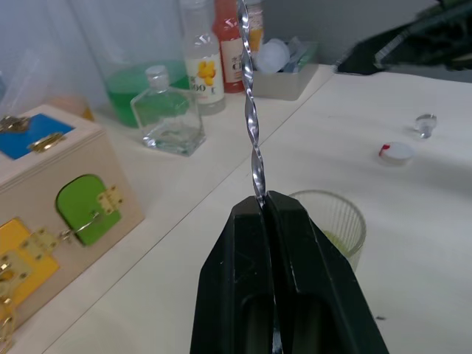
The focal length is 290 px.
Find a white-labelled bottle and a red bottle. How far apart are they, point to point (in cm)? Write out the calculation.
White-labelled bottle: pixel (203, 66), depth ≈ 48.6 cm
Red bottle: pixel (225, 27), depth ≈ 53.5 cm
Difference in the image plane ≈ 9.8 cm
Depth difference = 53.5 - 48.6 = 4.9 cm
Distance = √(difference in the image plane² + depth difference²) = √(9.8² + 4.9²) = 11.0 cm
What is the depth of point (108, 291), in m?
0.291
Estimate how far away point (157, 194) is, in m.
0.395
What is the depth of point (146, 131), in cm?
45.4
